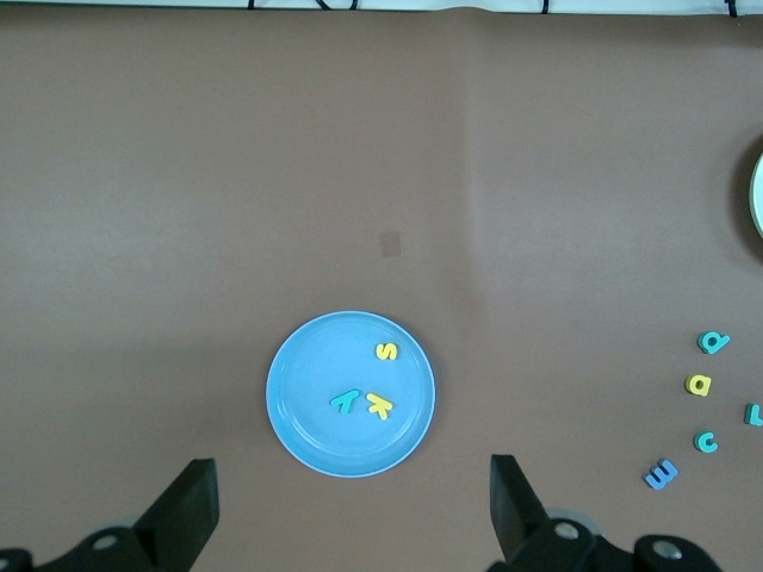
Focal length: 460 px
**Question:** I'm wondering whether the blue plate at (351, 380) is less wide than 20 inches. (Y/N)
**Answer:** Y

